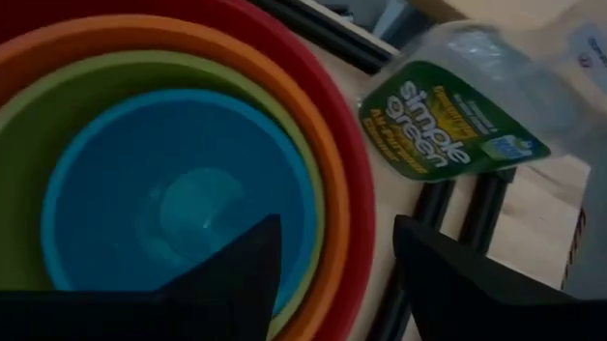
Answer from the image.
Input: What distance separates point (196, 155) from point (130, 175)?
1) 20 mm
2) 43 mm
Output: 2)
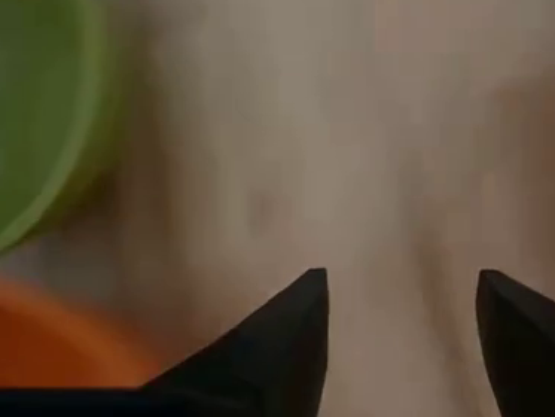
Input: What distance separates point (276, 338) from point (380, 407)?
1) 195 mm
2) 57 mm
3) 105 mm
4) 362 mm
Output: 1)
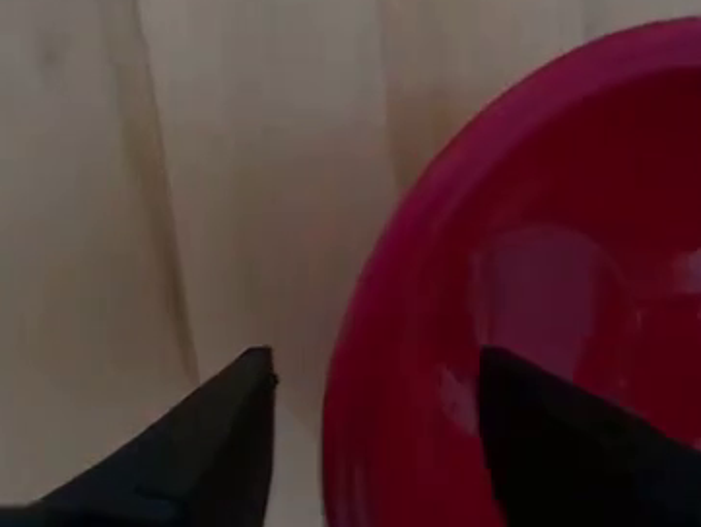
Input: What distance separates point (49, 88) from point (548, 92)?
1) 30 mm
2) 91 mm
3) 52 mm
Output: 2)
